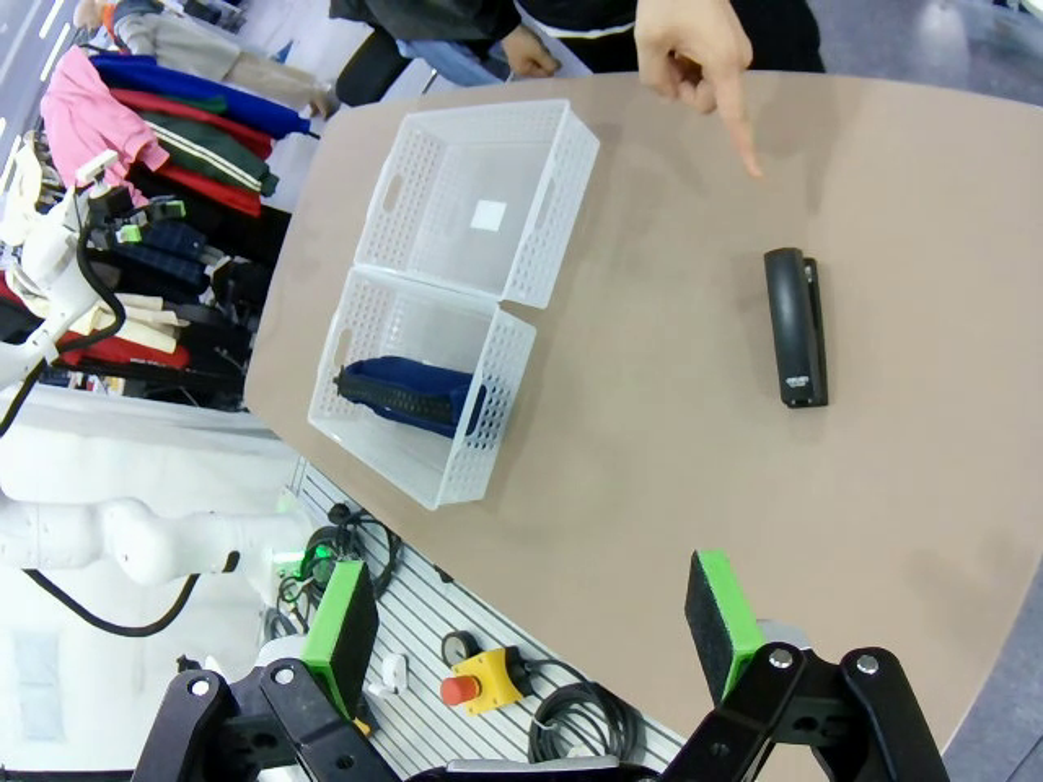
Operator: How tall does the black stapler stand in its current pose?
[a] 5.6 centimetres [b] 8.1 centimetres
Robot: [a] 5.6 centimetres
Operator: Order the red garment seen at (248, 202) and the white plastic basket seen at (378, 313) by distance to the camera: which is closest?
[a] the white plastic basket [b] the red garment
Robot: [a] the white plastic basket
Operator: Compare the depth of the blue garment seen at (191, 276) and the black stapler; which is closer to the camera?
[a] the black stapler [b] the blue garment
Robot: [a] the black stapler
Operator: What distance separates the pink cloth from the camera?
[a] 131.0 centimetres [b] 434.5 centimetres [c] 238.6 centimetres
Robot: [a] 131.0 centimetres
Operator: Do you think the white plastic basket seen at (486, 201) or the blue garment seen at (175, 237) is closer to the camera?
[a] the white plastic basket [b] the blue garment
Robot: [a] the white plastic basket
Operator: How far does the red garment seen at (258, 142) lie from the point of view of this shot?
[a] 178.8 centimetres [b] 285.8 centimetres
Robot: [a] 178.8 centimetres
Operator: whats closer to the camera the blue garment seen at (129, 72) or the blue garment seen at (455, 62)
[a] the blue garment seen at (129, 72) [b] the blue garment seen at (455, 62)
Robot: [a] the blue garment seen at (129, 72)
